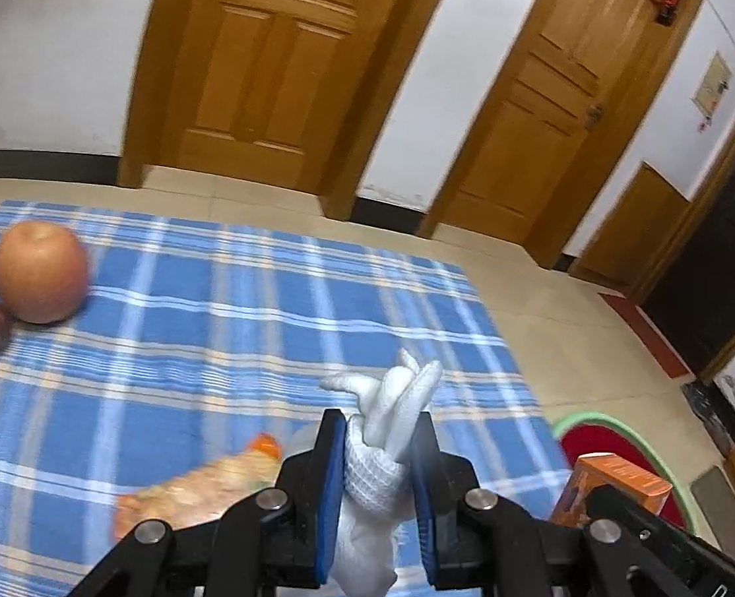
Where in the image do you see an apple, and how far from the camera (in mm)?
[39, 273], 189 mm

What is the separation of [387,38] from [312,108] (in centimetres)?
43.5

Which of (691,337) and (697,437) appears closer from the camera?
(697,437)

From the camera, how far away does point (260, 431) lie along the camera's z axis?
0.740 feet

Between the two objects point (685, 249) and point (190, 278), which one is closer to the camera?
point (190, 278)

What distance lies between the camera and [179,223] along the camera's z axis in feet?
1.162

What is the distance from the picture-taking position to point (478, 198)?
208.3cm

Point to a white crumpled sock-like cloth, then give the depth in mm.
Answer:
(388, 410), 106 mm

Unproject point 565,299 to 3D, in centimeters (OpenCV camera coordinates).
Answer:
(108.1, -0.2, 203.2)

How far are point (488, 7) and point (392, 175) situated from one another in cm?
82.7

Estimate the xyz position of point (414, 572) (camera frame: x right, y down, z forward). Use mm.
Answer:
(25, 151, 185)

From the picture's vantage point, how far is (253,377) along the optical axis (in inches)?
10.04

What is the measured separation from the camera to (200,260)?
32.4 centimetres

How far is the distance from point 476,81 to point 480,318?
140.0 cm

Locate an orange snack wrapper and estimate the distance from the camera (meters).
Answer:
[190, 496], 0.160 meters

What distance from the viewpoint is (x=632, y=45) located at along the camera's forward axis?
1.563 metres

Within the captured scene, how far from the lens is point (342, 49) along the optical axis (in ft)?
4.690

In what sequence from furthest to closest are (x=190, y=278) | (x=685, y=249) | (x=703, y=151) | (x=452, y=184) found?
(x=685, y=249), (x=703, y=151), (x=452, y=184), (x=190, y=278)

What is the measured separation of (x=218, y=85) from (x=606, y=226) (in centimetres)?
224.1

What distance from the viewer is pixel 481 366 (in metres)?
0.348

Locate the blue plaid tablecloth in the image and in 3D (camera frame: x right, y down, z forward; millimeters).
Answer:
(157,344), at (-140, 29, 243)
